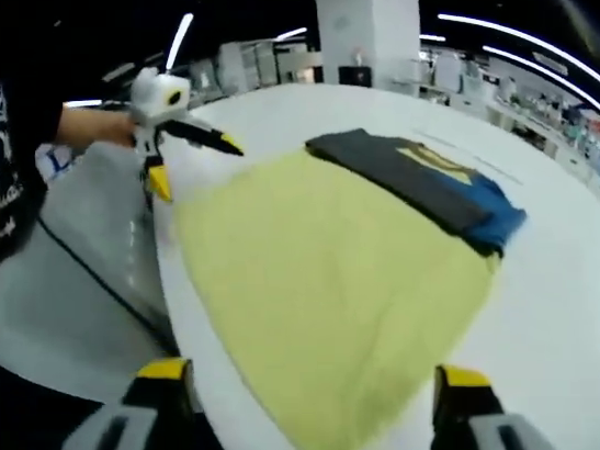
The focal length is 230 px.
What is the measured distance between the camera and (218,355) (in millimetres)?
144

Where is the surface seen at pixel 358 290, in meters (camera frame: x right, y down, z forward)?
(0.045, 0.049, 0.168)

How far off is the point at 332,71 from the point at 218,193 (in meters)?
3.343

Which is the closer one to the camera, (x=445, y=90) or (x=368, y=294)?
(x=368, y=294)

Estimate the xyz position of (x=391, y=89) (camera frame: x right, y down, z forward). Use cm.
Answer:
(112.5, -178.8, 244.6)

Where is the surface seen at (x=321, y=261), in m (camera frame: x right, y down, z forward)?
(0.019, 0.031, 0.195)

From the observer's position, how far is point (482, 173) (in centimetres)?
30.5

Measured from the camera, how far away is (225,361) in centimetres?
14.0

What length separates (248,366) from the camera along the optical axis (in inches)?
5.31

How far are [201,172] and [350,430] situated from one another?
43.5 centimetres

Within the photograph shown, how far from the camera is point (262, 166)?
36.0cm

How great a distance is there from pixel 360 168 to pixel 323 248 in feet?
0.516

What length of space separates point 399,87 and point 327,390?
3146 millimetres

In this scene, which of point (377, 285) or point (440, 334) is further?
point (377, 285)

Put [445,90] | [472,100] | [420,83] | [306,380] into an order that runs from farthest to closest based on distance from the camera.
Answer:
[420,83], [445,90], [472,100], [306,380]

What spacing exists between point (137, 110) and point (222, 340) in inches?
12.00

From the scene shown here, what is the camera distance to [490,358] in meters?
0.101

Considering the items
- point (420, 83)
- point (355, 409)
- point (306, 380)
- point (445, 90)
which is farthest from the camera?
point (420, 83)

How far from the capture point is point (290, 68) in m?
4.661

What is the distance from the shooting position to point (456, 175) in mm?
303

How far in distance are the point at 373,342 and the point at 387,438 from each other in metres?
0.067

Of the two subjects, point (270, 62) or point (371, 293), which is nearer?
point (371, 293)

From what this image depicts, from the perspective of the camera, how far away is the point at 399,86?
2330mm
